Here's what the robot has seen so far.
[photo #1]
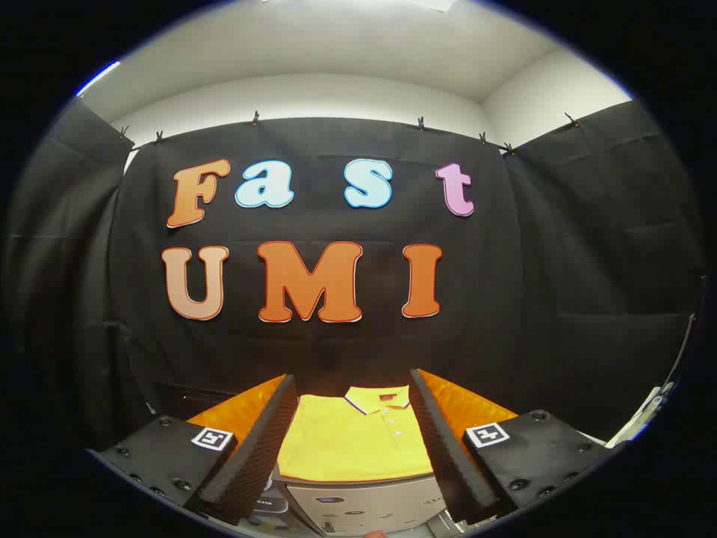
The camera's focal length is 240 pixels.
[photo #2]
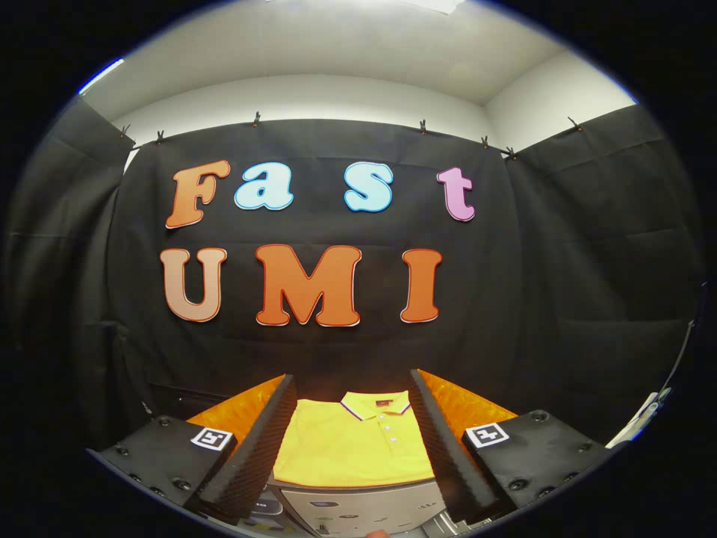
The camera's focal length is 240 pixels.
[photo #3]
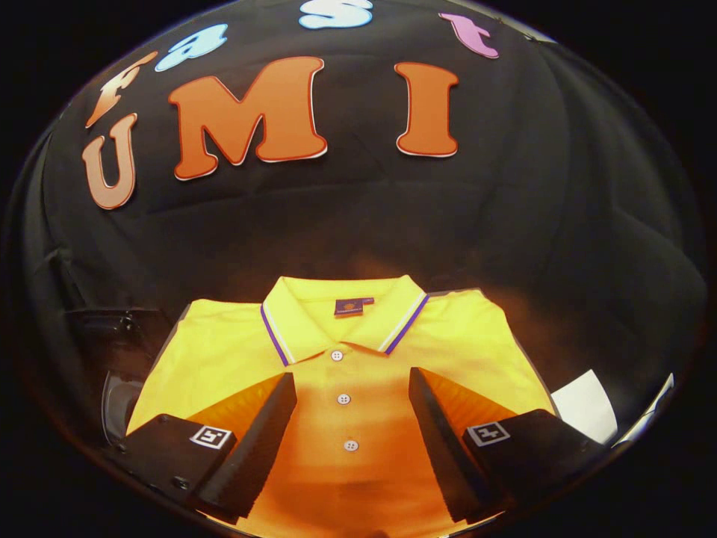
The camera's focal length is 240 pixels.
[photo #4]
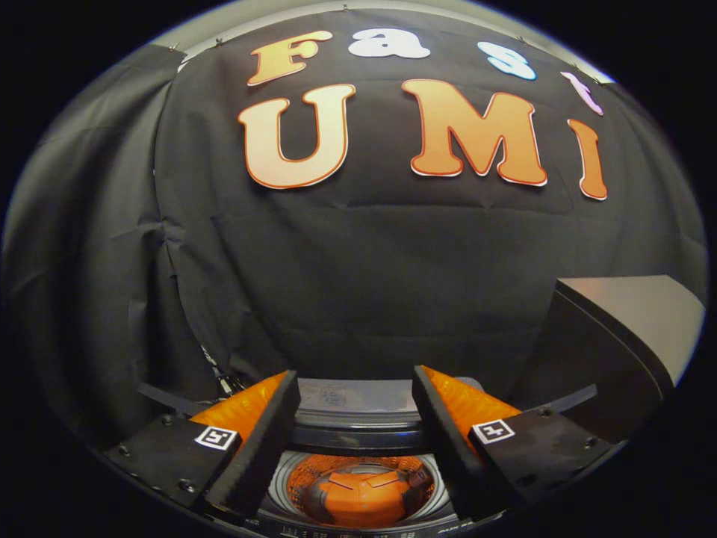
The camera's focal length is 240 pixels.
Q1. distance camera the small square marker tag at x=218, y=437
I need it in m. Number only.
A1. 0.055

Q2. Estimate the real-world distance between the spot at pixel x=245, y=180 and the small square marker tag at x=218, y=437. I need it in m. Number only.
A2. 0.652

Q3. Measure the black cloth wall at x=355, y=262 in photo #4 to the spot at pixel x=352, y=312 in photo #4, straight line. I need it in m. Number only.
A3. 0.159

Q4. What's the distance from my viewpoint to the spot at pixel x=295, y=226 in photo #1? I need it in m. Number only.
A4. 0.896

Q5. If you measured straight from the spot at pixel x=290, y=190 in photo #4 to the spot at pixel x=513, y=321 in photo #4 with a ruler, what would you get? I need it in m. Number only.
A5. 0.724

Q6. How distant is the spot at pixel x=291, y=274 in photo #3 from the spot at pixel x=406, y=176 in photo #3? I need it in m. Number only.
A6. 0.423

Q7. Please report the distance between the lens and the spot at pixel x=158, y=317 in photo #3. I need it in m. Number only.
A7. 0.663

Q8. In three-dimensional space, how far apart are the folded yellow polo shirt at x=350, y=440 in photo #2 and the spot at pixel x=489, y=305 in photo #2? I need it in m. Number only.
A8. 0.894

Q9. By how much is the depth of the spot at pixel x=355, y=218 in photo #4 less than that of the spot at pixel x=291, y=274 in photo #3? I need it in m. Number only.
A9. 0.099

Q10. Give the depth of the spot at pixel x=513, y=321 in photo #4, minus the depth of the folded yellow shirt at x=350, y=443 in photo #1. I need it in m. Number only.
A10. 0.256

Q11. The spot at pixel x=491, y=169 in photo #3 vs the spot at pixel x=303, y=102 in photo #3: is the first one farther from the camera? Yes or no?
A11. Yes.

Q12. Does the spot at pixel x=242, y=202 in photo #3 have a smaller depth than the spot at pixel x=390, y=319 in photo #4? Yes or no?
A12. Yes.

